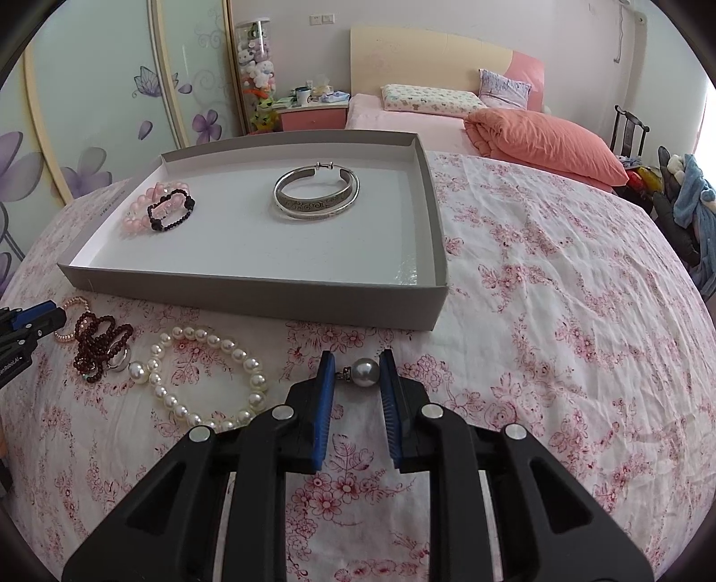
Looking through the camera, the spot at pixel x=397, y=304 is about 12 cm away.
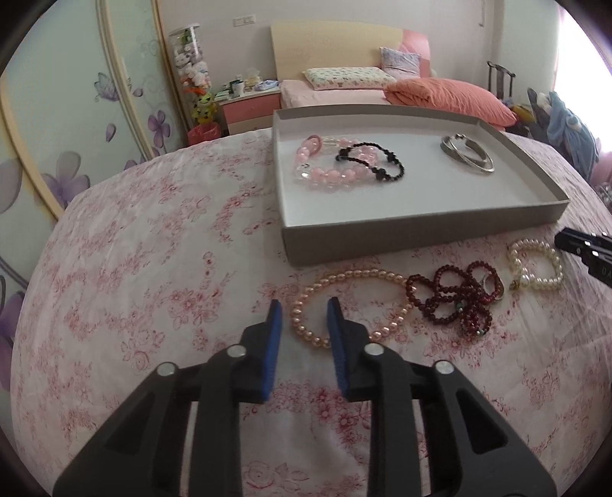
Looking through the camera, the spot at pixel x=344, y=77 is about 135 cm away.
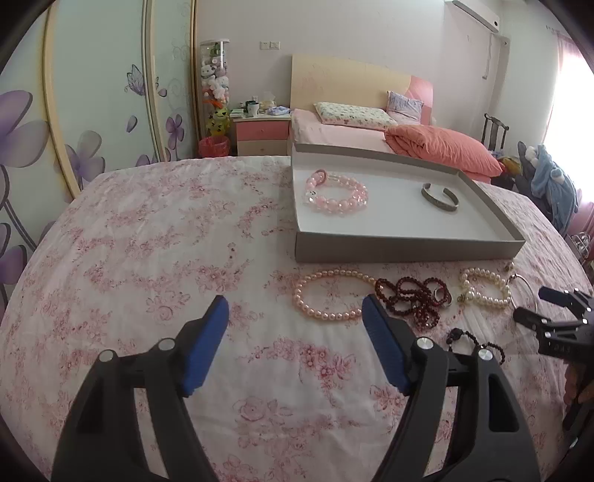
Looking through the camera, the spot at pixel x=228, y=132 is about 180 cm away.
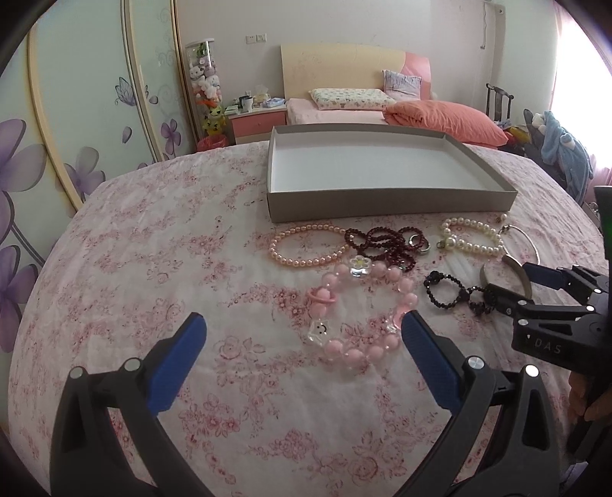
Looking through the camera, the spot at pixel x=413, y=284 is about 17 cm away.
